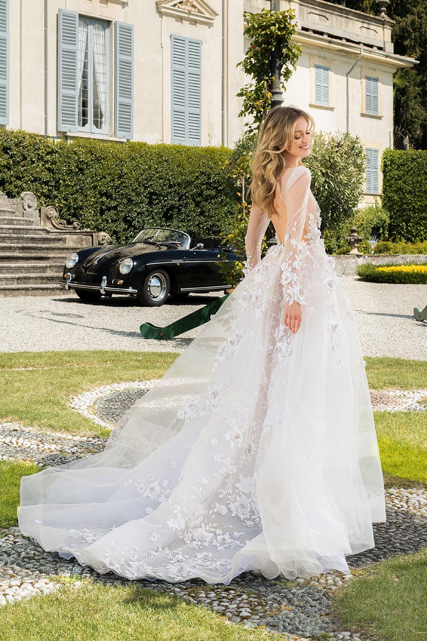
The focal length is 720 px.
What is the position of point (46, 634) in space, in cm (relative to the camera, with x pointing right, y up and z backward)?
(-53, -100, -228)

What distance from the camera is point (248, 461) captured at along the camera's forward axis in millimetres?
3127

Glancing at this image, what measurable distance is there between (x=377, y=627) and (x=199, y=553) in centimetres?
78

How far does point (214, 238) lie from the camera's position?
1332 centimetres

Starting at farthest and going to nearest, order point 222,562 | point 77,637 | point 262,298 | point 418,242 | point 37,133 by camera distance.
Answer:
point 418,242 > point 37,133 > point 262,298 > point 222,562 > point 77,637

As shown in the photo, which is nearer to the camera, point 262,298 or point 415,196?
point 262,298

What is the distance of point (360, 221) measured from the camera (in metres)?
23.9

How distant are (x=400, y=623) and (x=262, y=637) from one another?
0.47 meters

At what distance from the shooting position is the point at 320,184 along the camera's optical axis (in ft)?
50.2

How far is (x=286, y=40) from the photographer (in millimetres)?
7898

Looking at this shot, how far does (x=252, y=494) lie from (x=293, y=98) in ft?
74.0

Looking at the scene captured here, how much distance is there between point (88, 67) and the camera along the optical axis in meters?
17.2

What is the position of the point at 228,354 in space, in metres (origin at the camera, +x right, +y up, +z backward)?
(0.07, -0.16, -3.38)

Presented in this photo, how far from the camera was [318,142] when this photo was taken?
16.3 meters

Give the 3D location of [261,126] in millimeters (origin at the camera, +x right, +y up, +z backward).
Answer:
(230, 925, -3404)

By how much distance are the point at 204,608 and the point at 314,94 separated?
2404cm

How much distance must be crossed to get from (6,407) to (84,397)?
692 millimetres

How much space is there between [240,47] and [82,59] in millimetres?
5055

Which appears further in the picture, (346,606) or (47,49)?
(47,49)

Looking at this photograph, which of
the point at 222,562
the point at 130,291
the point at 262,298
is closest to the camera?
the point at 222,562

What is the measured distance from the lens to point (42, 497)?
11.1ft

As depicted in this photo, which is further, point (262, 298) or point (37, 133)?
point (37, 133)

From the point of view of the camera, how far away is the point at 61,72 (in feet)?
54.2
